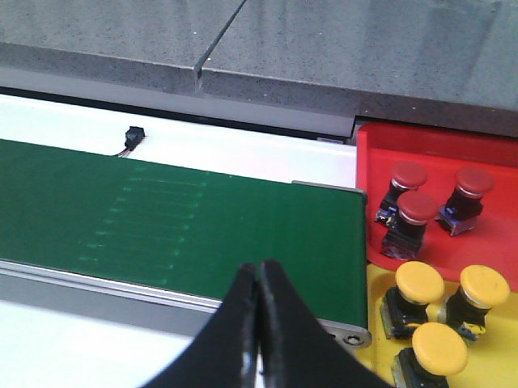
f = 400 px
1. To reach the yellow button at [439, 347], which vertical direction in the picture must the red button at [409, 174] travel?
down
2. Camera directions only: what left/right, up/down and forward/back move takes the red button at [409, 174] to the red tray at [443, 151]? In mm, please.
100 mm to the right, 35 mm up, 139 mm forward
3. How must the red button at [409, 174] translate in the camera frame (left/right, up/down, forward/back) to arrive where the yellow tray at [491, 367] is? In mm, please.
45 mm to the right, 171 mm down, 71 mm back
4. Is the yellow button at [439, 347] farther from the camera than the red button at [409, 174]? Answer farther if so, closer if not.
closer
5. With fingers that open to 79 mm, is the red button at [409, 174] too wide for the gripper to close around it? Write 1 for yes and 0 for no.
0
